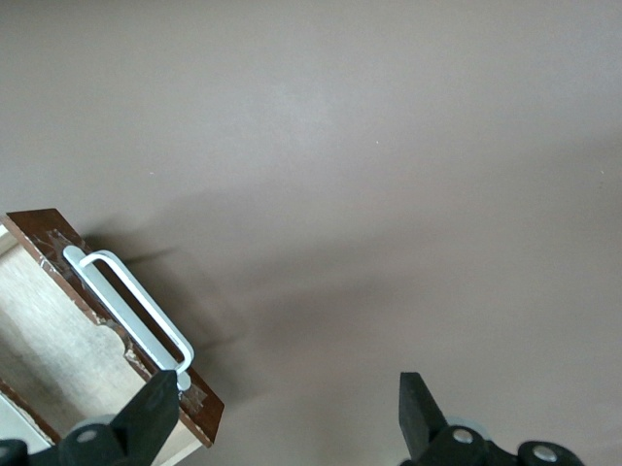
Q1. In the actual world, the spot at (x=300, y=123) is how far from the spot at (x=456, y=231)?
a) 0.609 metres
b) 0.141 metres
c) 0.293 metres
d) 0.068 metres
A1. c) 0.293 metres

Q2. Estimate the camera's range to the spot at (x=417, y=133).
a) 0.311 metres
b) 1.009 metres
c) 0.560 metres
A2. c) 0.560 metres

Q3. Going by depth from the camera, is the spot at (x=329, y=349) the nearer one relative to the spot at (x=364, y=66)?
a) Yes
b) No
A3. b) No

